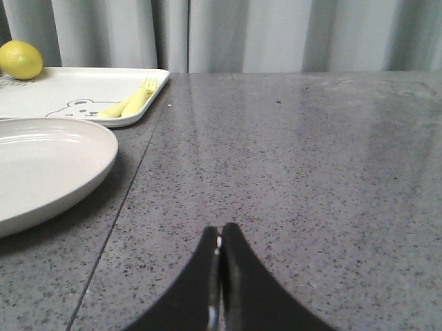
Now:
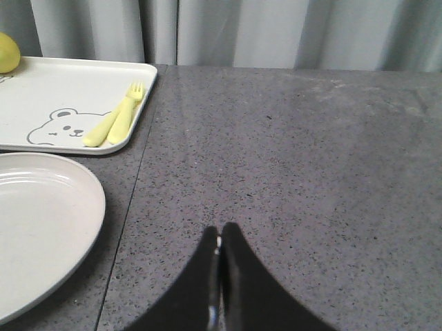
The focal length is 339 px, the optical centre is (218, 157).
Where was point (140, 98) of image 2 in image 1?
[153, 89]
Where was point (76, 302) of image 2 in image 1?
[86, 224]
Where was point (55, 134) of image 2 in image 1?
[71, 114]
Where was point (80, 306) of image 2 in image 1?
[90, 227]
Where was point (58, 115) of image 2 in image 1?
[75, 103]
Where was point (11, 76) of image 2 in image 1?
[33, 82]
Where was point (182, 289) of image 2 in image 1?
on the gripper
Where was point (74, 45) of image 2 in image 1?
[92, 58]
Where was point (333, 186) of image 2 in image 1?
[348, 144]
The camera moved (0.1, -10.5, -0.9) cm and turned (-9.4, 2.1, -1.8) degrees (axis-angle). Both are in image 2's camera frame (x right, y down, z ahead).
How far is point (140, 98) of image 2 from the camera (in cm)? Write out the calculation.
Same point in image 1: (153, 89)
Lens distortion: small
Corrected for the turn = (153, 89) rotated by (9.4, -2.1, 1.8) degrees = (140, 25)
Disparity in y = 25 − 98 = -73 px
Pixels from centre = 25 − 157 = -132 px
Depth = (focal length × move down − pixels from centre × move ahead) ÷ disparity = (339 × (-10.5) − (-132) × (-0.9)) ÷ (-73) = (-3559.5 − 118.8) ÷ (-73) = -3678.3 ÷ (-73) = 50.4 cm
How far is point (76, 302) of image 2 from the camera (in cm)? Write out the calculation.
Same point in image 1: (86, 224)
Lens distortion: small
Corrected for the turn = (86, 224) rotated by (9.4, -2.1, 1.8) degrees = (73, 164)
Disparity in y = 164 − 302 = -138 px
Pixels from centre = 164 − 157 = 7 px
Depth = (focal length × move down − pixels from centre × move ahead) ÷ disparity = (339 × (-10.5) − 7 × (-0.9)) ÷ (-138) = (-3559.5 − (-6.3)) ÷ (-138) = -3553.2 ÷ (-138) = 25.7 cm
